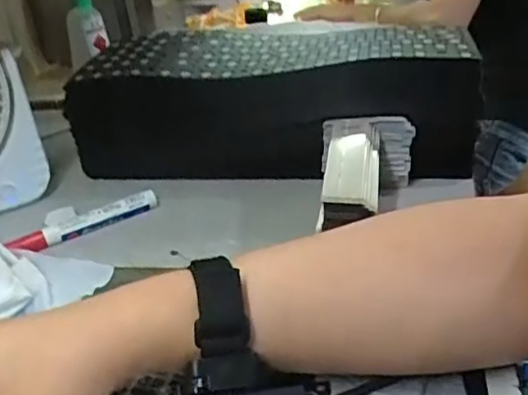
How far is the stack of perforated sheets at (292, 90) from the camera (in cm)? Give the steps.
Edge pixels: (65, 103), (481, 103)
True size parallel to the image plane ~ 39.8 cm
Apparent size = 481 - 65 = 416 px
Focal length ~ 590 px
Distance from the camera = focal length * true size / apparent size = 590 * 39.8 / 416 = 56.4 cm
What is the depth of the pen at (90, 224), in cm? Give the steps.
Edge pixels: (9, 248), (155, 195)
True size parallel to the image plane ~ 13.3 cm
Apparent size = sqrt((155 - 9)**2 + (248 - 195)**2) = 155 px
Distance from the camera = focal length * true size / apparent size = 590 * 13.3 / 155 = 50.6 cm
